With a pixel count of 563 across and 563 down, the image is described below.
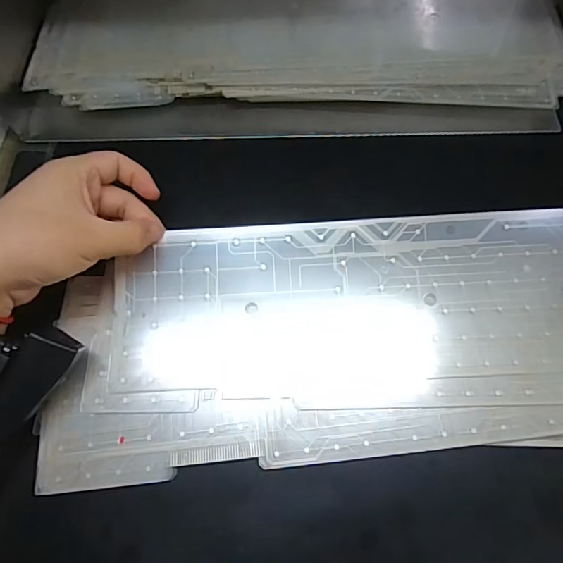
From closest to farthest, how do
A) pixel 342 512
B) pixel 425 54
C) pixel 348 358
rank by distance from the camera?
pixel 342 512
pixel 348 358
pixel 425 54

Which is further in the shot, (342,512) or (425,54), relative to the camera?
(425,54)

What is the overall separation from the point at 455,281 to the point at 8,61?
41.1 cm

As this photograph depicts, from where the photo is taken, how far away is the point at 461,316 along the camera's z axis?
12.10 inches

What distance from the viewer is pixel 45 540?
0.905 ft

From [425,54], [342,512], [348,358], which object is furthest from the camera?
[425,54]

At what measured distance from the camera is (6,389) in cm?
27.1

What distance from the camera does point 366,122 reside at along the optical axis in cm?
37.9

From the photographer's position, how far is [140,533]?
0.906 ft

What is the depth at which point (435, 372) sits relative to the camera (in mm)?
296

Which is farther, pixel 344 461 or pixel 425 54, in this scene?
pixel 425 54

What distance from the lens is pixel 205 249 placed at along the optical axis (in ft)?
1.044

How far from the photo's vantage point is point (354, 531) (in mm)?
268

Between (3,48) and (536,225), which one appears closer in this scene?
(536,225)

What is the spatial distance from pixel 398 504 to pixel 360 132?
0.287 metres

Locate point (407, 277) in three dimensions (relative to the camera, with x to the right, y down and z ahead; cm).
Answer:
(8.9, -0.3, 31.3)

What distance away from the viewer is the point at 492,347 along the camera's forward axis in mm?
300

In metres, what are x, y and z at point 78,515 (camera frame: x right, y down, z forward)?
(-0.124, 0.142, 0.279)

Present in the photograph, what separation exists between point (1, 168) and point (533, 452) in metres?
0.467

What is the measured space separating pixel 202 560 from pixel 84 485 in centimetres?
8.6

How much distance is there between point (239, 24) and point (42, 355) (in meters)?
0.325

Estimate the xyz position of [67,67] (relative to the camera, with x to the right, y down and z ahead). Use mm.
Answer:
(-192, -192, 385)

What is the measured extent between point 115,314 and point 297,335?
0.129 metres
